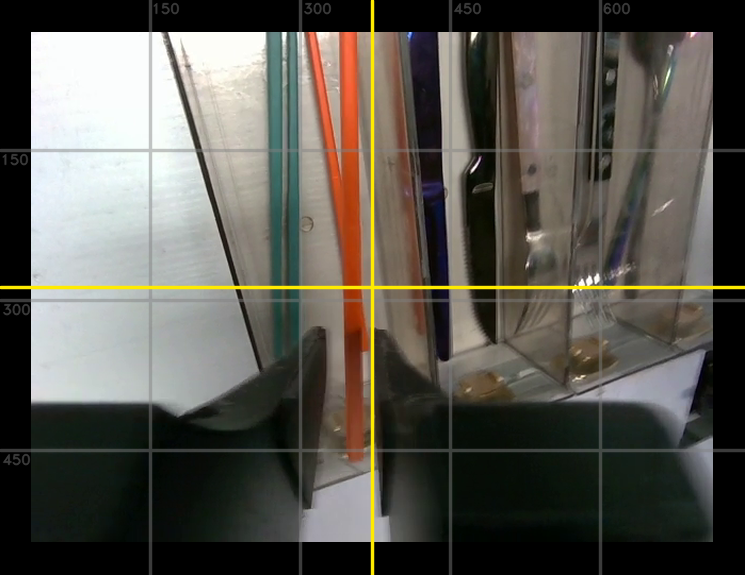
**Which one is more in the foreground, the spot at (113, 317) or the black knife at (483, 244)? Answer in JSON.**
{"result": "spot at (113, 317)"}

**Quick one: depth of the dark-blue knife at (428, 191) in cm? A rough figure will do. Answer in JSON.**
{"result_cm": 23}

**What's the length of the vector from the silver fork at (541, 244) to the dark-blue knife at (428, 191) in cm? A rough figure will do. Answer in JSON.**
{"result_cm": 9}

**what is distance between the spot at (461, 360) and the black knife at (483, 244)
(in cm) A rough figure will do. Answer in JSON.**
{"result_cm": 8}

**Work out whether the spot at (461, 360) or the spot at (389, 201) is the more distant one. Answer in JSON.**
{"result": "spot at (461, 360)"}

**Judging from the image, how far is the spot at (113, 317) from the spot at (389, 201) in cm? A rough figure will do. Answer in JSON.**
{"result_cm": 15}

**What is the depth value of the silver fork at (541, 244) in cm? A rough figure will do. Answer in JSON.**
{"result_cm": 26}

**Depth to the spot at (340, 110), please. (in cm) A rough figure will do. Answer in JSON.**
{"result_cm": 20}

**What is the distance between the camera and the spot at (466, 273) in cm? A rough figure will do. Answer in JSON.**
{"result_cm": 26}

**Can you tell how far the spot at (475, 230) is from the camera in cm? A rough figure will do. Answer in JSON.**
{"result_cm": 25}

